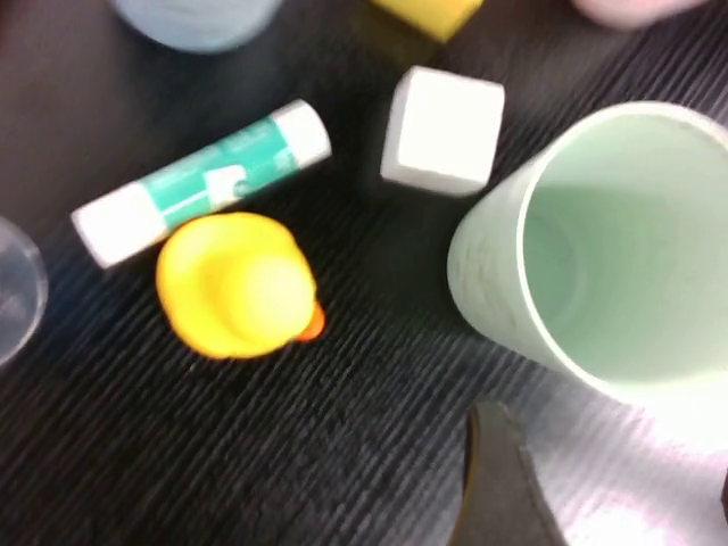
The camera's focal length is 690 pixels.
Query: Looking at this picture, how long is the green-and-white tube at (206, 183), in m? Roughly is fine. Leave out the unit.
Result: 0.09
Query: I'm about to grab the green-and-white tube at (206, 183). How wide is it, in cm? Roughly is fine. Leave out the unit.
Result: 2
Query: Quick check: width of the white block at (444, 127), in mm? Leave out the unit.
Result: 37
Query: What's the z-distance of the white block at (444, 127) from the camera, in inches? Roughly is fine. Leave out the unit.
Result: 9
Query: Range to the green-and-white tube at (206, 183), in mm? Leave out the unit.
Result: 226
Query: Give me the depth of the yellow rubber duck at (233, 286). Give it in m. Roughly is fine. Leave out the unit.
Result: 0.20
